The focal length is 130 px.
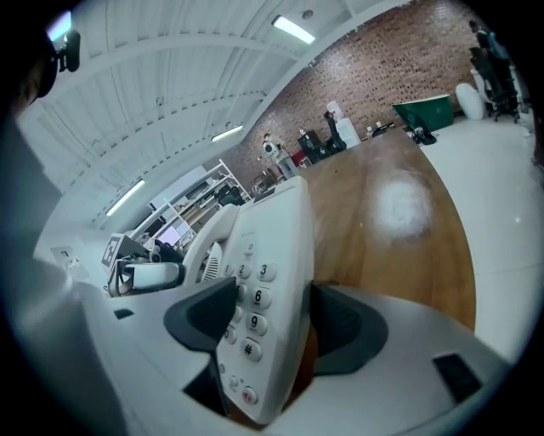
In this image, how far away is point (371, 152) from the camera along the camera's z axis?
0.334m

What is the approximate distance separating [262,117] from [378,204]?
4463 mm

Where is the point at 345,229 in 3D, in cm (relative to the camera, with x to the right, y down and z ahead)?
(11.6, 2.1, 18.9)

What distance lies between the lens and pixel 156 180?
2.783 metres

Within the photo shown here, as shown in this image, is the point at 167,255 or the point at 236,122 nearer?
the point at 167,255

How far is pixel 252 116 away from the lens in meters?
3.512

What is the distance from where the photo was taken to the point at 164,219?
474.8cm

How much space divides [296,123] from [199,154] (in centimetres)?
301.2

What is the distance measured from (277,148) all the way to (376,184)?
9.259 ft

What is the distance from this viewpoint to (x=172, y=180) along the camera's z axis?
3.122 m

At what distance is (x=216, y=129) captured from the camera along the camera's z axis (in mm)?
3270

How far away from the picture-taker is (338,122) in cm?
207.9

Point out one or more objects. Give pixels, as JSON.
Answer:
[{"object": "number keys", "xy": [254, 298]}]

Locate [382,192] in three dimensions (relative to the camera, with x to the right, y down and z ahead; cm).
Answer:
(19.5, -4.1, 18.5)

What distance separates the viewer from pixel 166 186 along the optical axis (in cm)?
303.6

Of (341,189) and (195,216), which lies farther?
(195,216)

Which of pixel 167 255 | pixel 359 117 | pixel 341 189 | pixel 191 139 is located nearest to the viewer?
pixel 341 189

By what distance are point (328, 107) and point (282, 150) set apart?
134.0 centimetres
